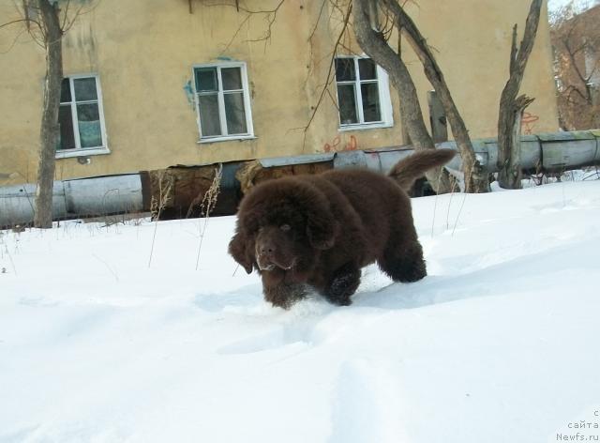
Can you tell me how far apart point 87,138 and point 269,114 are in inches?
184

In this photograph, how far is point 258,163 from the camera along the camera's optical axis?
1071 centimetres

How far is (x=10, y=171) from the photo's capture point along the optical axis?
14.9m

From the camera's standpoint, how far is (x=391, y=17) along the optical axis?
10711 millimetres

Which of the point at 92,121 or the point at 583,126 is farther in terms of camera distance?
the point at 583,126

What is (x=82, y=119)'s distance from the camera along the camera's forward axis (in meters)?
15.8

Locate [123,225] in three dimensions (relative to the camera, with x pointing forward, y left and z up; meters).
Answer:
(9.18, 2.59, -0.06)

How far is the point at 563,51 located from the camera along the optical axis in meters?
34.9

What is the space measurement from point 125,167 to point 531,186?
31.4 ft

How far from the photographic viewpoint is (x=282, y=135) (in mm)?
16531

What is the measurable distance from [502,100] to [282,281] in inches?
329

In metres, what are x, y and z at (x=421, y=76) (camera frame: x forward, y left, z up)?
(17.05, -3.31, 3.94)

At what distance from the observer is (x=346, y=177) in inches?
177

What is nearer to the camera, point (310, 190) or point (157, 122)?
point (310, 190)

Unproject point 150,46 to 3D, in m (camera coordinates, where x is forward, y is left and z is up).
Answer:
(15.71, 3.75, 4.39)

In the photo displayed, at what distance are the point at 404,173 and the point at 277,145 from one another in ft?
37.6

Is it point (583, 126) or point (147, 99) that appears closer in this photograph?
point (147, 99)

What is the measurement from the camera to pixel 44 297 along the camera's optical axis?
4152 mm

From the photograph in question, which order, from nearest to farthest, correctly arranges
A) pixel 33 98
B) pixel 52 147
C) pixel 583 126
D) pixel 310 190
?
pixel 310 190 → pixel 52 147 → pixel 33 98 → pixel 583 126

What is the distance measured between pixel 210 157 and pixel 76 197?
523 cm

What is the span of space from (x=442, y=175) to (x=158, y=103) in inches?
317

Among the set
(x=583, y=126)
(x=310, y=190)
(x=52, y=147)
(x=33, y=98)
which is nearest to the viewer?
(x=310, y=190)

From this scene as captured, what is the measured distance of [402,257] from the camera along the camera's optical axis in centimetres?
462
